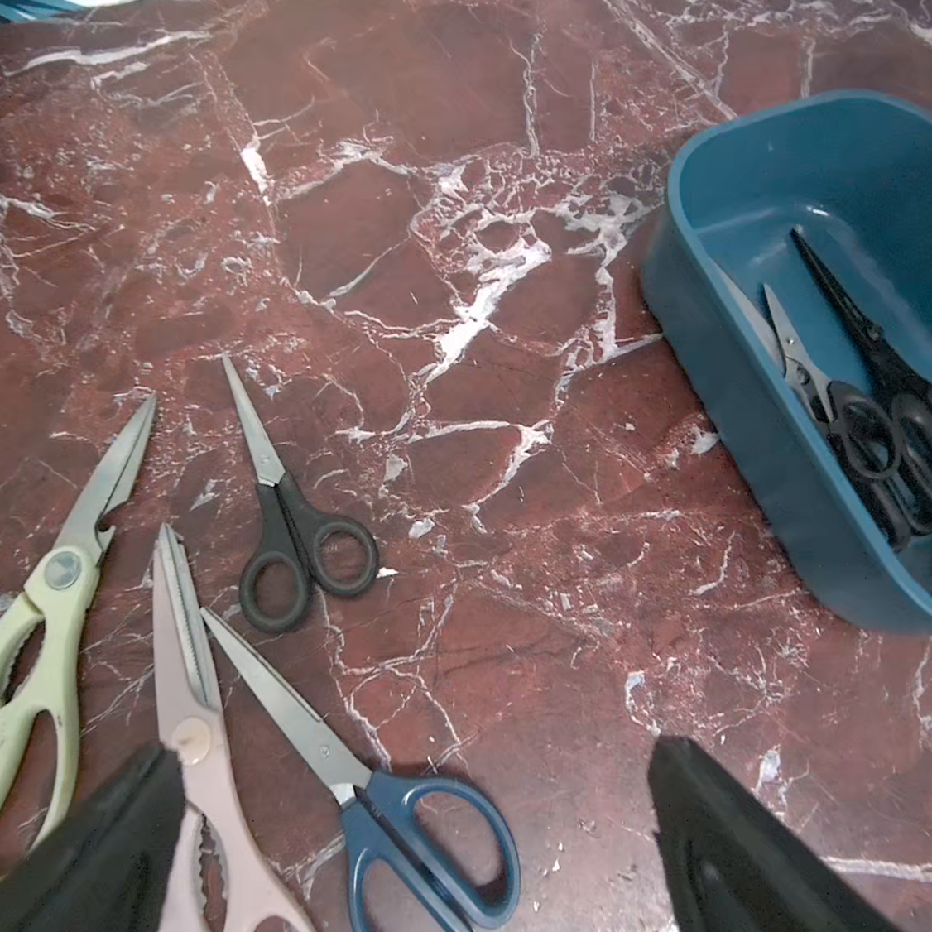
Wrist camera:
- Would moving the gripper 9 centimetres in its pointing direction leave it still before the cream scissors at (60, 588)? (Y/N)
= Y
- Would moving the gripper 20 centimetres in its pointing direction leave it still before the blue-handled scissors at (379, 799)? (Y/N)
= N
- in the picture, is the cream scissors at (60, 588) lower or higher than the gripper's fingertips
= higher
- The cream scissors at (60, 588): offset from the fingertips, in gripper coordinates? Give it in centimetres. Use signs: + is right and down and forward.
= [-16, 7, 13]
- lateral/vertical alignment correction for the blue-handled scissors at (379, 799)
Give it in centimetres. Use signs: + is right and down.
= [-1, 13]
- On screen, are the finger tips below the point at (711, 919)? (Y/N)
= N
